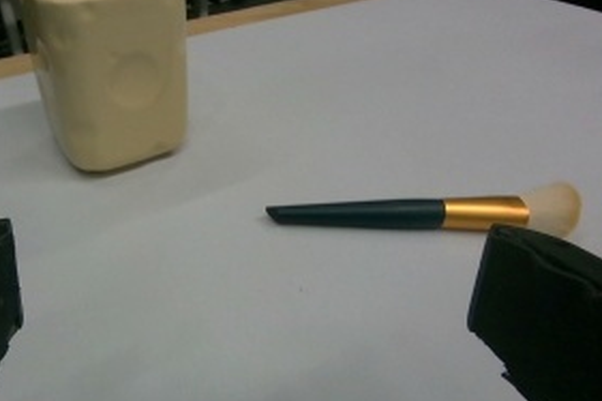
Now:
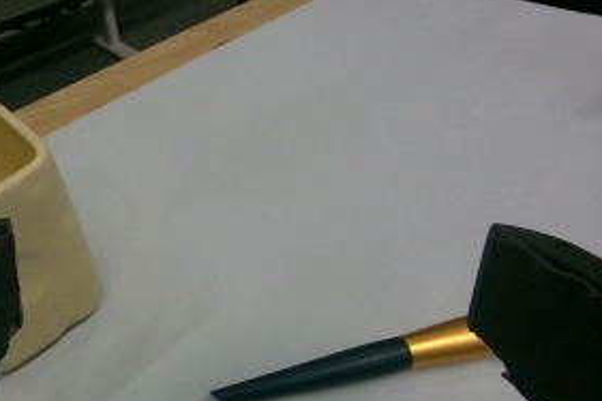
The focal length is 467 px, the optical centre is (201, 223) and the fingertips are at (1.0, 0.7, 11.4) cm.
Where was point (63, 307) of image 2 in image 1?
[157, 131]
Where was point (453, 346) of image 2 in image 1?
[484, 212]
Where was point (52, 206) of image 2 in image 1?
[174, 22]
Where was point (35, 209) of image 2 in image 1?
[163, 15]
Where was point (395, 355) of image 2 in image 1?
[431, 210]
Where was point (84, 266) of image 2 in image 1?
[181, 98]
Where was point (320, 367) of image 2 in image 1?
[362, 207]
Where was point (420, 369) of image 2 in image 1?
[450, 229]
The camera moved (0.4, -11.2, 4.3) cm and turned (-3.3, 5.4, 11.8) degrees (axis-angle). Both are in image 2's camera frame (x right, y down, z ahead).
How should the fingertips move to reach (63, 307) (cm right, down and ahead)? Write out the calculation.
In image 1: (157, 131)
Lens distortion: small
With the camera's turn undone = (157, 131) rotated by (3.3, -5.4, -11.8) degrees = (90, 117)
Parallax in y = 117 - 307 = -190 px
Pixels from centre = 117 - 223 = -106 px
Depth = (focal length * move down - pixels from centre * move ahead) / parallax = (467 * (-11.2) - (-106) * 4.3) / (-190) = (-5230.4 - (-455.8)) / (-190) = -4774.6 / (-190) = 25.1 cm
Right of the camera = (x - centre x) * depth / focal length = (63 - 201) * 25.1 / 467 = -7.4 cm
Down from the camera = (y - centre y) * depth / focal length = (307 - 223) * 25.1 / 467 = 4.5 cm
Offset = (right, down, depth) - fingertips = (-7.4, 4.5, 25.1) - (1.0, 0.7, 11.4) = (-8.4, 3.8, 13.7) cm
Between the fingers? no
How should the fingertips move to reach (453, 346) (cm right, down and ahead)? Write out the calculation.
In image 1: (484, 212)
Lens distortion: small
With the camera's turn undone = (484, 212) rotated by (3.3, -5.4, -11.8) degrees = (418, 136)
Parallax in y = 136 - 346 = -210 px
Pixels from centre = 136 - 223 = -87 px
Depth = (focal length * move down - pixels from centre * move ahead) / parallax = (467 * (-11.2) - (-87) * 4.3) / (-210) = (-5230.4 - (-374.1)) / (-210) = -4856.3 / (-210) = 23.1 cm
Right of the camera = (x - centre x) * depth / focal length = (453 - 201) * 23.1 / 467 = 12.5 cm
Down from the camera = (y - centre y) * depth / focal length = (346 - 223) * 23.1 / 467 = 6.1 cm
Offset = (right, down, depth) - fingertips = (12.5, 6.1, 23.1) - (1.0, 0.7, 11.4) = (11.5, 5.4, 11.7) cm
Between the fingers? no
